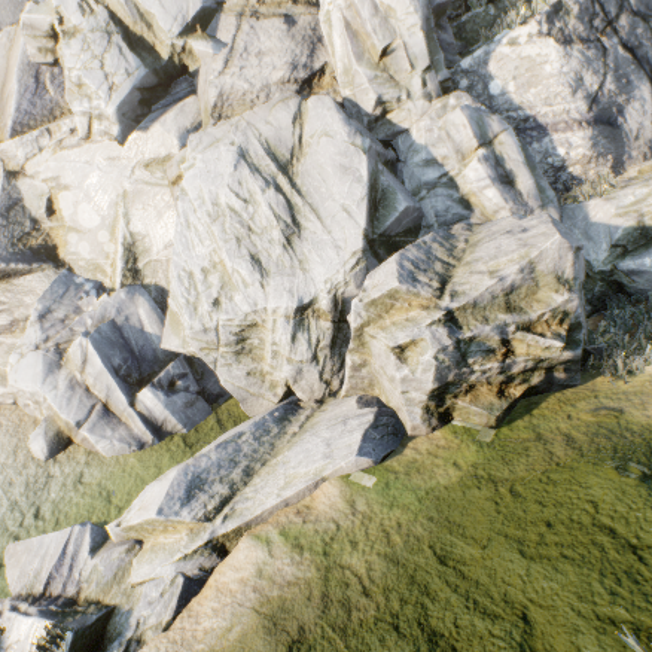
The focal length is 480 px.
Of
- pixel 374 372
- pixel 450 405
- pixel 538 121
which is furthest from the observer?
pixel 538 121

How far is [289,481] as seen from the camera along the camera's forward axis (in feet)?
24.6

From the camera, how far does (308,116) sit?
35.1 feet

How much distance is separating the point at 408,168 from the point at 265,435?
20.6 feet

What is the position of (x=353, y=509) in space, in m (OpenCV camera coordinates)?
(0.38, 2.64, 6.72)

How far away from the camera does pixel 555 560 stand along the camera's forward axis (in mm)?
5083

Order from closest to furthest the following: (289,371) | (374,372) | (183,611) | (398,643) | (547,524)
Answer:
(398,643) < (547,524) < (183,611) < (374,372) < (289,371)

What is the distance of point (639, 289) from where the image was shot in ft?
28.1

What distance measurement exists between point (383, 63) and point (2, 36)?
12630 millimetres

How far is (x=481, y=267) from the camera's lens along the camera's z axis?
738cm

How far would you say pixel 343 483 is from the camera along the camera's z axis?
7.15 m

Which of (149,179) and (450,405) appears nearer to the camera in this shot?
(450,405)

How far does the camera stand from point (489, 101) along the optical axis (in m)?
10.6

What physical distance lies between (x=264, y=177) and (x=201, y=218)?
1.55m

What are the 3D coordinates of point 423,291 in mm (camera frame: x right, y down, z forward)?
(1409, -490, 7145)

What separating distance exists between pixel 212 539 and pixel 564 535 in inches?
189

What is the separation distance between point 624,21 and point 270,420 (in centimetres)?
1085

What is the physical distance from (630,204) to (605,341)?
2.75m

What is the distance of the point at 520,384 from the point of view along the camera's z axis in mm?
7459

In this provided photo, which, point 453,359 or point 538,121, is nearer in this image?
point 453,359

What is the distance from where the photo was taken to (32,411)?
10.9 metres

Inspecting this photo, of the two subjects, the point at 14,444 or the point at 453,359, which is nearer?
the point at 453,359

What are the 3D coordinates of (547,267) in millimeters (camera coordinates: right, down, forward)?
(3067, -797, 6958)
